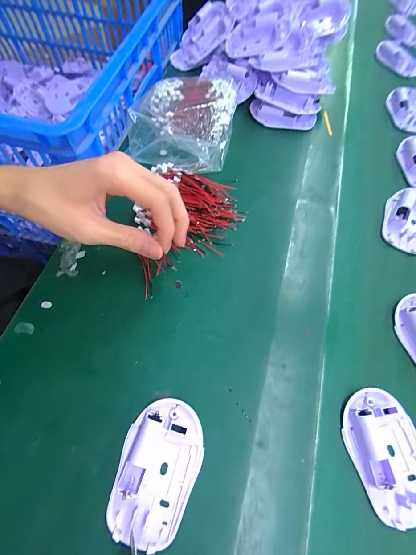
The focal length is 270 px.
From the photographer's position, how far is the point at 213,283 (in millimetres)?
293

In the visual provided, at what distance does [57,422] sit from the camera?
0.781 feet

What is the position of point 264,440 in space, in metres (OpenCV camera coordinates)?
(0.047, 0.136, 0.229)

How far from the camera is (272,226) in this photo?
326 millimetres

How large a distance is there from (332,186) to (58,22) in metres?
0.676

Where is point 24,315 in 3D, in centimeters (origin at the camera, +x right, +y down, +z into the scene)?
(-18.3, 3.8, 27.4)

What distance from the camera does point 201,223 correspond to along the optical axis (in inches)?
12.45

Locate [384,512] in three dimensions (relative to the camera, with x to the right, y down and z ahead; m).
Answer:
(0.137, 0.182, 0.213)

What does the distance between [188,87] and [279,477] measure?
467 mm

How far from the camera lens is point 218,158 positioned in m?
0.364

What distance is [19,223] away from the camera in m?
0.512

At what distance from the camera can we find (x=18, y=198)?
0.680 ft

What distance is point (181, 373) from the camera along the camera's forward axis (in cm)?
25.4

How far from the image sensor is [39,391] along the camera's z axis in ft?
0.812

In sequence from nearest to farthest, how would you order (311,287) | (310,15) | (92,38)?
1. (311,287)
2. (310,15)
3. (92,38)

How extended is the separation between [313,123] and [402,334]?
30.8 cm

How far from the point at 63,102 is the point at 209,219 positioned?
0.470 metres

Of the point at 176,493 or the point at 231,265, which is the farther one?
the point at 231,265

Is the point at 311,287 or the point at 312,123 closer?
the point at 311,287

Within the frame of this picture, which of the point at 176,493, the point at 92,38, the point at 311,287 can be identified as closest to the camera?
the point at 176,493

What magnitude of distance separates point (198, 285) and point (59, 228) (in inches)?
5.51

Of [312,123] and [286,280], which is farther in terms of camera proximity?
[312,123]

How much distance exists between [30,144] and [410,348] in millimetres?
467
